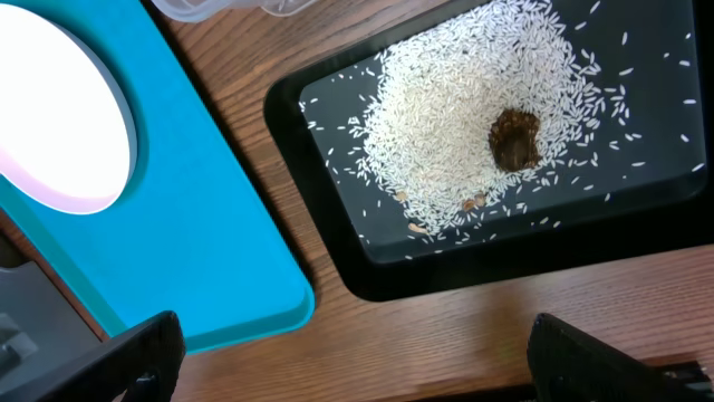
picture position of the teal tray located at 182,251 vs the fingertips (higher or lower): higher
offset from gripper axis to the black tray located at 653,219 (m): 0.208 to the right and 0.046 down
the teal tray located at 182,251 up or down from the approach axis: down
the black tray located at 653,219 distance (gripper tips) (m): 0.262
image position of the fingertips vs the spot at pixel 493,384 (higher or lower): higher
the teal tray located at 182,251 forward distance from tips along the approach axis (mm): 250
